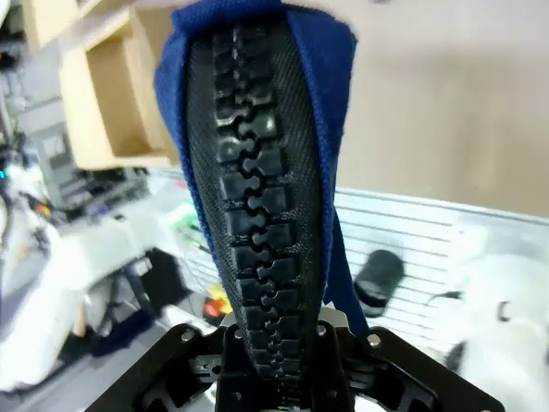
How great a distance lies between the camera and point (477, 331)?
0.351 meters

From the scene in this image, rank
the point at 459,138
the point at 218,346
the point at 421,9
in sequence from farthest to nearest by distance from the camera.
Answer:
the point at 459,138 > the point at 421,9 > the point at 218,346

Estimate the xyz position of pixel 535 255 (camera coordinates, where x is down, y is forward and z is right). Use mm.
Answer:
(72, 389, 387)

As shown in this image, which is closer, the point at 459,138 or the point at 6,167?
the point at 459,138

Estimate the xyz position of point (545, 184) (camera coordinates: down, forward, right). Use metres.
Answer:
(-0.022, 0.262, 0.274)

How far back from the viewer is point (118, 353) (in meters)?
2.763

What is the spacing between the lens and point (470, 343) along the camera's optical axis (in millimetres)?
347

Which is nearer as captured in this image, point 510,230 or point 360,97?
point 360,97

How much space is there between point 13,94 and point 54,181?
7.440ft

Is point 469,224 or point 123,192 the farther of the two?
point 123,192

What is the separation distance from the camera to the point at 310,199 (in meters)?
0.070

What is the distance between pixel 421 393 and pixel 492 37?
1.010 feet

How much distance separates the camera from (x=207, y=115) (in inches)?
2.51

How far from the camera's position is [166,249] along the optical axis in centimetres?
85.6

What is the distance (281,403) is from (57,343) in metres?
0.716

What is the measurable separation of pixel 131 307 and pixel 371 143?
3.158 m

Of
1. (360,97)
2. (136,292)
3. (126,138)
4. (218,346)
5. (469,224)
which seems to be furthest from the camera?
(136,292)

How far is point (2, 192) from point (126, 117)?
0.477 meters

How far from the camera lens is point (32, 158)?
6.327 ft

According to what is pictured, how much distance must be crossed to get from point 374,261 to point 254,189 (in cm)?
54.6

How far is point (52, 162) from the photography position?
2.014 meters

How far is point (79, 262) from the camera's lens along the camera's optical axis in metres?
0.627

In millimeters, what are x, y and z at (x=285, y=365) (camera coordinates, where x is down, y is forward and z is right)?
(43, 84, 3)
